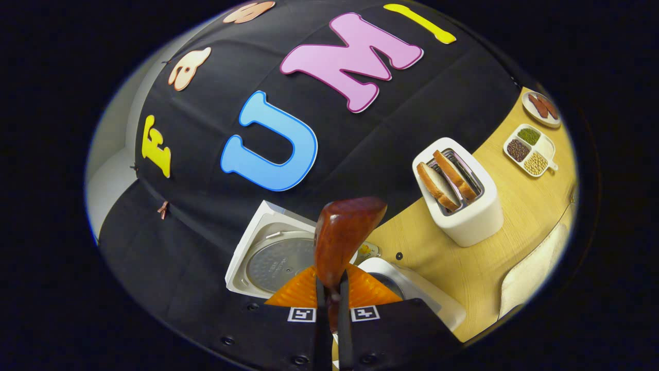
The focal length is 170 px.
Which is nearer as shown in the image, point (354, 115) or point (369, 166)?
point (354, 115)

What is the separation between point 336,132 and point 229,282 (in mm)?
487

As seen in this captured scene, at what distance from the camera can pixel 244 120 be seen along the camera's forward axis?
0.430 meters

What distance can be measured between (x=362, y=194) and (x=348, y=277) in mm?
471

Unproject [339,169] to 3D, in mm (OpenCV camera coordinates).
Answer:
(29, -70, 510)

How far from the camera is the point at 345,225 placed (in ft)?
0.236

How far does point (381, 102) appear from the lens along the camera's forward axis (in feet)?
1.241

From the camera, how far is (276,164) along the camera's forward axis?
0.507 m

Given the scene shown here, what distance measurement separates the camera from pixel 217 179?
51.1 cm

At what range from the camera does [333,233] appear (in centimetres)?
7.3

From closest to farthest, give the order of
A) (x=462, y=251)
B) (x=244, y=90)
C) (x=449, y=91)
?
(x=462, y=251) → (x=449, y=91) → (x=244, y=90)

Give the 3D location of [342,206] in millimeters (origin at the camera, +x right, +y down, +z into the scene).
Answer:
(6, 9, 74)

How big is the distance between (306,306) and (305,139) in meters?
0.467

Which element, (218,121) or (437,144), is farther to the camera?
(218,121)

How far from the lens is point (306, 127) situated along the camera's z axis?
0.443 meters

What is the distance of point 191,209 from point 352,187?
68.6cm

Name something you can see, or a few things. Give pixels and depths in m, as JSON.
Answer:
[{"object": "toaster", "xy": [461, 190], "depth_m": 0.197}]

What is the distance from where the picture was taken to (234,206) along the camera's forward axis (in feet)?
1.806
